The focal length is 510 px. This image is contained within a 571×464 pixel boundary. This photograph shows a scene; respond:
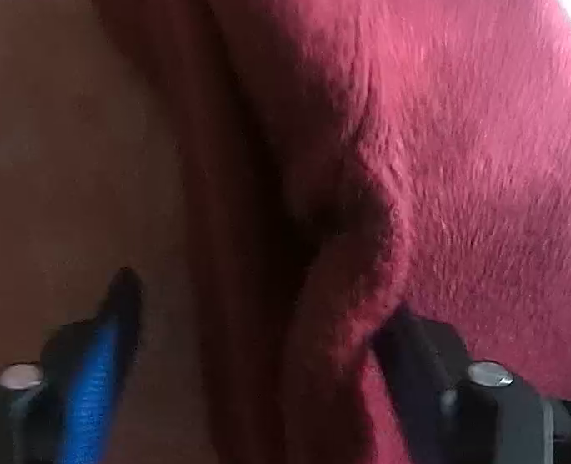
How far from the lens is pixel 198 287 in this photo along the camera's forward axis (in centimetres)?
13.9

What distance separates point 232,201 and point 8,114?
0.255 ft

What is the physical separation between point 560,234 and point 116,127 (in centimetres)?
14.9

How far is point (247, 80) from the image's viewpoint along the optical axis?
0.109 meters

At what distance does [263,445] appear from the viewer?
103 mm

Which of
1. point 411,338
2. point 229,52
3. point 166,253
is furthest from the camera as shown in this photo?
point 166,253

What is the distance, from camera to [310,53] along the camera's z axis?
0.101 meters

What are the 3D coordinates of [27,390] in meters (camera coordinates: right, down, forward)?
(-0.041, 0.028, 0.074)

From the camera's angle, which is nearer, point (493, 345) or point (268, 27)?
point (268, 27)

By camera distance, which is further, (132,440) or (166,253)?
(166,253)

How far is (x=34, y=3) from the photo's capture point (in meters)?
0.149

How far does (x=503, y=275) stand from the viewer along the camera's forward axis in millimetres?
139

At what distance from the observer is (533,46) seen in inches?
7.08

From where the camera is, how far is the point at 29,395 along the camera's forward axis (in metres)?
0.073

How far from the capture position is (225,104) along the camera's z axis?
0.374ft

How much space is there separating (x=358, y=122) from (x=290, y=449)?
65 mm

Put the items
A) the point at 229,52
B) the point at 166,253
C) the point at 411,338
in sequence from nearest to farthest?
the point at 411,338
the point at 229,52
the point at 166,253

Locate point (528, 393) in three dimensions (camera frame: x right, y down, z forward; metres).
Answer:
(0.039, 0.027, 0.074)

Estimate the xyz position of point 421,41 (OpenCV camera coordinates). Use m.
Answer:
(0.042, -0.057, 0.144)

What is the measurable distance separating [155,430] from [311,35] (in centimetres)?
10.3

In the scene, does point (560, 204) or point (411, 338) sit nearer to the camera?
point (411, 338)

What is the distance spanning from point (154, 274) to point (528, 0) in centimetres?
19.4

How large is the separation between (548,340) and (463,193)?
6.0 centimetres
